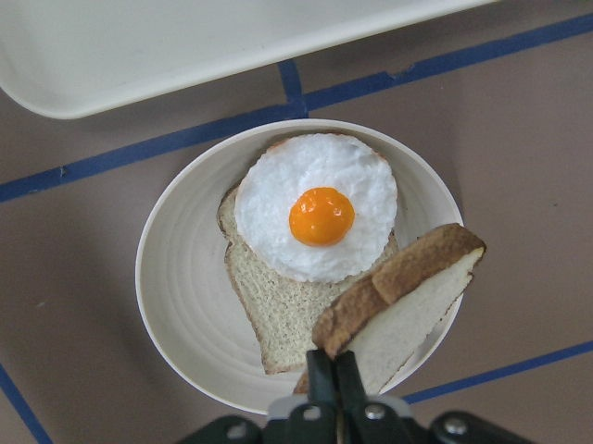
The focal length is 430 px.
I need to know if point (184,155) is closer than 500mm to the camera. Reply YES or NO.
YES
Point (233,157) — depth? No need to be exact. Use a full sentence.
The distance from the camera to point (233,157) is 234mm.
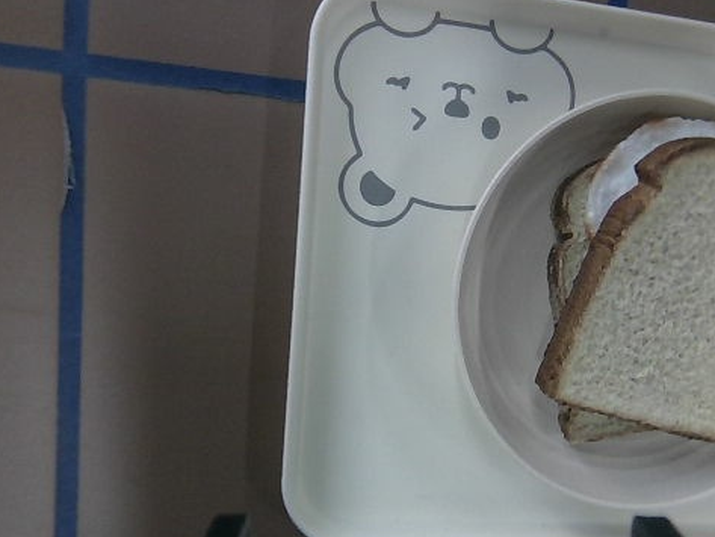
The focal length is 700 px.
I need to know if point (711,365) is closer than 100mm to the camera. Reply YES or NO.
NO
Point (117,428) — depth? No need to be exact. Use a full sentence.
The distance from the camera to point (117,428) is 343mm.
